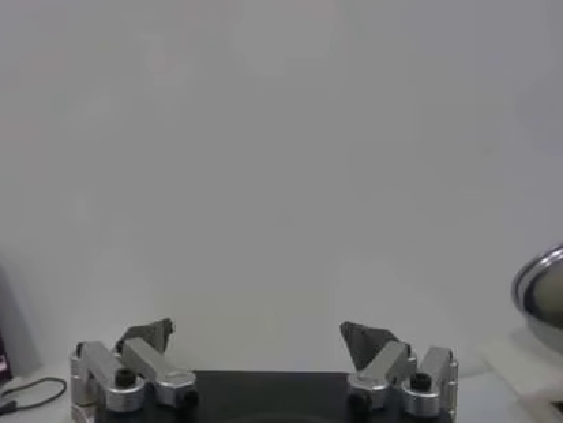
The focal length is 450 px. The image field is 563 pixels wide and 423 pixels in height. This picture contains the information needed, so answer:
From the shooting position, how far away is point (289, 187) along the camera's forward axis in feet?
2.248

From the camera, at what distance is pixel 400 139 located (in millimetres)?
656

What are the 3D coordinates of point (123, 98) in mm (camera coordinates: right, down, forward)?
(-257, -182, 709)

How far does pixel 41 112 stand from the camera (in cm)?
72.9

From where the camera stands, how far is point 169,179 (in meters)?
0.709

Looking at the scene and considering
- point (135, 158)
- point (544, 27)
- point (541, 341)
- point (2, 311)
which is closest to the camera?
point (541, 341)

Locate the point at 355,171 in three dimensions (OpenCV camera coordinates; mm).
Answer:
(106, -59, 670)

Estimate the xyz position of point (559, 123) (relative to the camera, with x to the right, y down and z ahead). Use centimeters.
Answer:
(36.5, -11.6, 62.2)

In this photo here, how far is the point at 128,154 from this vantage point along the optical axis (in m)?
0.715

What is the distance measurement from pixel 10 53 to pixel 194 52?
13.05 inches

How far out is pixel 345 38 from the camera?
2.146 ft

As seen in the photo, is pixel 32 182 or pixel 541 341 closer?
pixel 541 341

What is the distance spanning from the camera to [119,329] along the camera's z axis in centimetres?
74.6

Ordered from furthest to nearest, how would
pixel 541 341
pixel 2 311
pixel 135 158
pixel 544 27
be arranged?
pixel 2 311
pixel 135 158
pixel 544 27
pixel 541 341

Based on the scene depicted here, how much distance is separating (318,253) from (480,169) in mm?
254

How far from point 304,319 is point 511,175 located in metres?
0.360

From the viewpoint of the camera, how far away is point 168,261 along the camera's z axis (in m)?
0.723

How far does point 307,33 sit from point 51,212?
20.17 inches

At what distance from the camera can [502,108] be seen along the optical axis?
0.631 metres

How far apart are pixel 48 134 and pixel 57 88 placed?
0.079 metres

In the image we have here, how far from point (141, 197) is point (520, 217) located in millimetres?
564

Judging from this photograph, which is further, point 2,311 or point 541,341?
point 2,311

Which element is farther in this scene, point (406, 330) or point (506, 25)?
point (406, 330)
